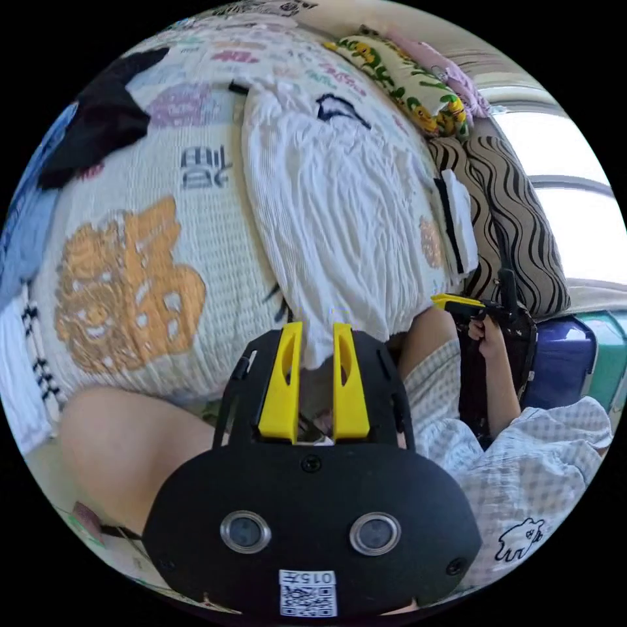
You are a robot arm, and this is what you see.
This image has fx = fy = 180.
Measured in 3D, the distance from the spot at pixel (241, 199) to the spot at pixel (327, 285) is 170 millimetres.
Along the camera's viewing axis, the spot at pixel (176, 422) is 151 millimetres out.
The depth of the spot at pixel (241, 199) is 194 millimetres.
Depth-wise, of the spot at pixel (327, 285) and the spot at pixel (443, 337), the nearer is the spot at pixel (327, 285).
